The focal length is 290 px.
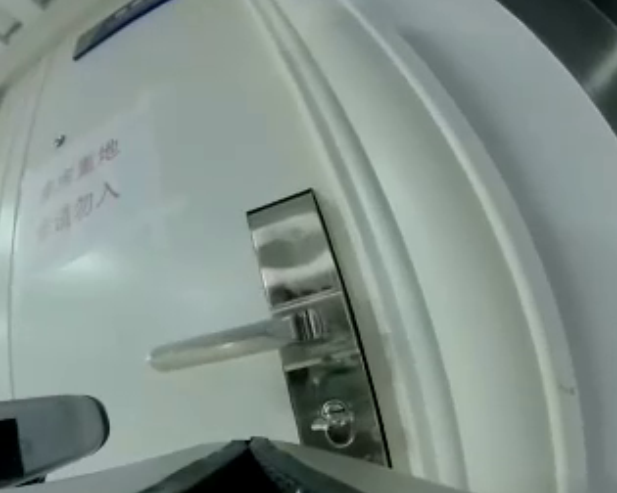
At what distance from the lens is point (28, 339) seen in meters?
0.29

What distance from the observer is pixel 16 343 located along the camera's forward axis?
0.29 metres

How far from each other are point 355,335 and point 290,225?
0.11 metres

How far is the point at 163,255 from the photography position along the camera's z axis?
0.962 feet

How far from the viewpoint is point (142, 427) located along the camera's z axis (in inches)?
9.02

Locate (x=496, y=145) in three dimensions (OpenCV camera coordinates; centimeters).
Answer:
(15.9, -8.7, 23.9)

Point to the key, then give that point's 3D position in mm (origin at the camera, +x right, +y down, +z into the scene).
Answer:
(337, 423), at (28, 137, 210)

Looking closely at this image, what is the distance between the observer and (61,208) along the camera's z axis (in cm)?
35.3

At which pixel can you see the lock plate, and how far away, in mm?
(284,263), 263 mm

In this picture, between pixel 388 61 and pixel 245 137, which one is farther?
pixel 245 137

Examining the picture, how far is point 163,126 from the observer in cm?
36.3

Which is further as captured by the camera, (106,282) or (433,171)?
(106,282)

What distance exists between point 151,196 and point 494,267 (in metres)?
0.35

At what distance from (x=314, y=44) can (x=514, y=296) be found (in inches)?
12.09

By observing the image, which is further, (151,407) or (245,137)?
(245,137)

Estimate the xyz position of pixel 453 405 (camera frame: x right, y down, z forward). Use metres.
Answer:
(0.103, 0.102, 0.179)

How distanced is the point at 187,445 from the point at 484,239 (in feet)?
0.98

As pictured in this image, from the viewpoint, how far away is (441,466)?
0.557ft

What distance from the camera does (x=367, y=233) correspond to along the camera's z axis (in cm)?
23.5
